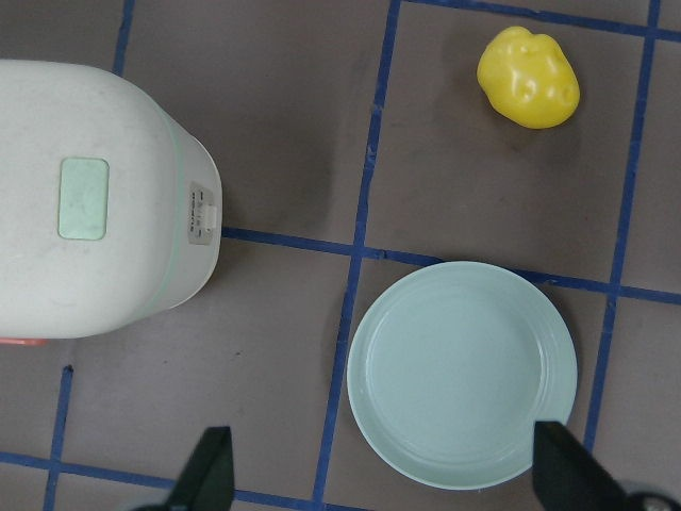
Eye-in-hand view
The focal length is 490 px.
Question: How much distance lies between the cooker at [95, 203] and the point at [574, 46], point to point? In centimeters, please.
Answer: Approximately 42.8 cm

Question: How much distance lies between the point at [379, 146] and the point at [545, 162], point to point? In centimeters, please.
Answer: Approximately 15.5 cm

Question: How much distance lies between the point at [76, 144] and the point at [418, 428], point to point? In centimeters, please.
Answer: Approximately 35.7 cm

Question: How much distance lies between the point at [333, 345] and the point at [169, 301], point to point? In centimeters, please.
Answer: Approximately 16.5 cm

